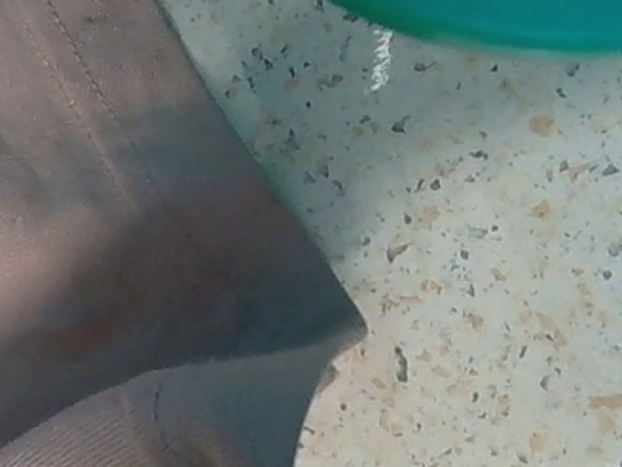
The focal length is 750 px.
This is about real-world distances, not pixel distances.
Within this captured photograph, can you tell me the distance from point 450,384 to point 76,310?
0.081 metres

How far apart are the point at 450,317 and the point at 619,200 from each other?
0.042 metres

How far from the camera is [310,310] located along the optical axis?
0.156m

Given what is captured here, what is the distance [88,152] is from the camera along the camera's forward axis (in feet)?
0.501

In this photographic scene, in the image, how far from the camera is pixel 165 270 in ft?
0.510

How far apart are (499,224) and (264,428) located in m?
0.086

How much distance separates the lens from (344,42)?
0.153 m

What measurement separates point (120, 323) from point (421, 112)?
3.01 inches

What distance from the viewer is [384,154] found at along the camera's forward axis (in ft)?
0.508

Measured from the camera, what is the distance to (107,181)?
0.153 metres

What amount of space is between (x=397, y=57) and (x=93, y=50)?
0.062m

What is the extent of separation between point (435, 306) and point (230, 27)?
7.1 cm

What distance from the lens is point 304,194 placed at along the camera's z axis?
6.11 inches

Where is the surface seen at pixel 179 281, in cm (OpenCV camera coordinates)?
(-2.8, 1.0, 15.6)

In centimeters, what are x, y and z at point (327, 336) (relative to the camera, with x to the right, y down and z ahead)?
(0.3, 2.2, 15.6)

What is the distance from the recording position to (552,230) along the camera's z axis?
15.7 centimetres

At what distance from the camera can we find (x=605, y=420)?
161mm

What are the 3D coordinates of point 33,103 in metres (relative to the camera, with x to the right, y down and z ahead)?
(-0.058, -0.027, 0.152)
